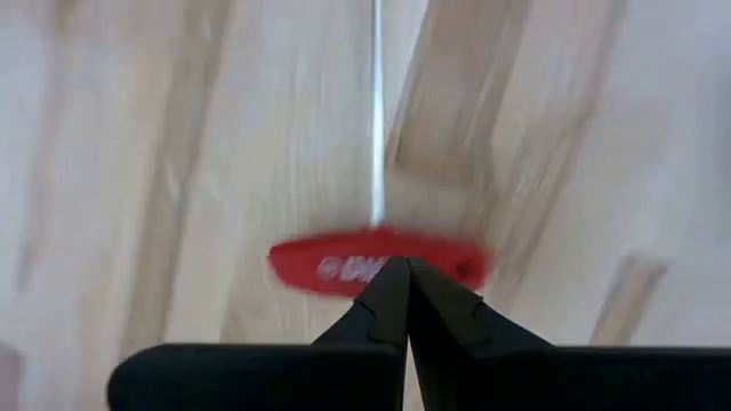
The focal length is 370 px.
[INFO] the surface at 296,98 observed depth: 12.6 centimetres.
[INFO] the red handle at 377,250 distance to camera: 12.0 centimetres.
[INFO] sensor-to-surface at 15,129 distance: 14.2 centimetres.
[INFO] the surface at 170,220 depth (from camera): 13.9 centimetres.
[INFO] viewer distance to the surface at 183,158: 13.5 centimetres.
